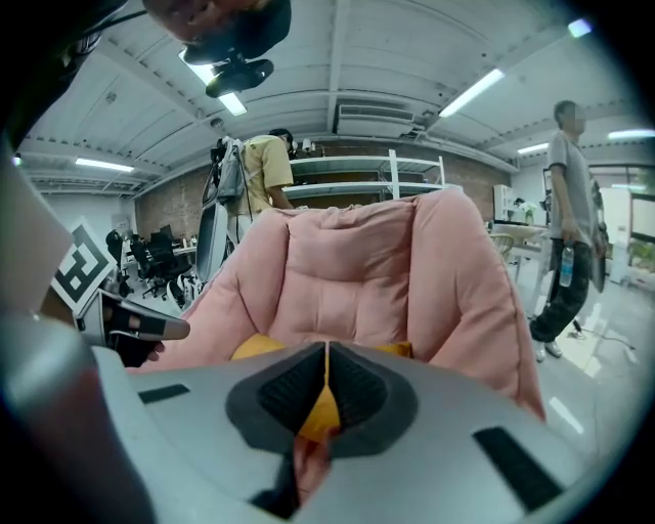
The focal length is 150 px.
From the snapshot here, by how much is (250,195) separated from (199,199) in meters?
3.02

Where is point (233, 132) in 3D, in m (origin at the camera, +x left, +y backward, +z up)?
(1.764, -2.030, 2.383)

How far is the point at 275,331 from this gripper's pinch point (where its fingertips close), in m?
0.34

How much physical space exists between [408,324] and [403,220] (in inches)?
9.39

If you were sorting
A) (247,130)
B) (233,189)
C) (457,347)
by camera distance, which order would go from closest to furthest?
(457,347) < (233,189) < (247,130)

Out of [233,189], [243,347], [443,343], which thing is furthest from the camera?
[233,189]

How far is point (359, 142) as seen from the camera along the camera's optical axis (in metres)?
2.43

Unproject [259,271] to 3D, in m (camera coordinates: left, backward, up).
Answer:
(0.194, -0.399, -0.024)

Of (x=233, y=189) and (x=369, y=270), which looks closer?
(x=369, y=270)

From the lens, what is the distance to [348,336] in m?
0.34

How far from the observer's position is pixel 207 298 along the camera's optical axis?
317mm

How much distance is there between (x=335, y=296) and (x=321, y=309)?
0.05 metres

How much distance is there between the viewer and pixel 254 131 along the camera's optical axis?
2.15 meters

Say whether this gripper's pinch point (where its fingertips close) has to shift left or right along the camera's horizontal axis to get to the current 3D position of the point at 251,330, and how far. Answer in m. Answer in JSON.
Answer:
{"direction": "left", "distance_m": 0.199}

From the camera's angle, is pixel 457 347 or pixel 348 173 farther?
pixel 348 173

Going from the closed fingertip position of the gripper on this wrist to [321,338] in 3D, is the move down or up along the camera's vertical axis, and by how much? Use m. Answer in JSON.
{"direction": "down", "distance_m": 0.136}

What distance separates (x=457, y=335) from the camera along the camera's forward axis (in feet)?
0.56

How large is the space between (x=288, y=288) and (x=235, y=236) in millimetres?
626

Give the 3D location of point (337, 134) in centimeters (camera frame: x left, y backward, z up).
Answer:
(-12.1, -231.6, 232.6)

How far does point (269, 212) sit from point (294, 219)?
114 millimetres

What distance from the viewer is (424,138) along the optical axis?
219.5cm

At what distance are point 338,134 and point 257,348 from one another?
3230mm

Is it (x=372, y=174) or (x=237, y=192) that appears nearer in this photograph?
(x=237, y=192)

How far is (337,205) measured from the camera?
8.543 feet

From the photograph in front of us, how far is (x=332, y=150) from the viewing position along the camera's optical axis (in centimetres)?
247.0

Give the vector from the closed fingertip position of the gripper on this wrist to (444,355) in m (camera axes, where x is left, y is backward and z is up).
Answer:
(-0.177, -0.072, -0.086)

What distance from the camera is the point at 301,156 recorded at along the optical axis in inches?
85.08
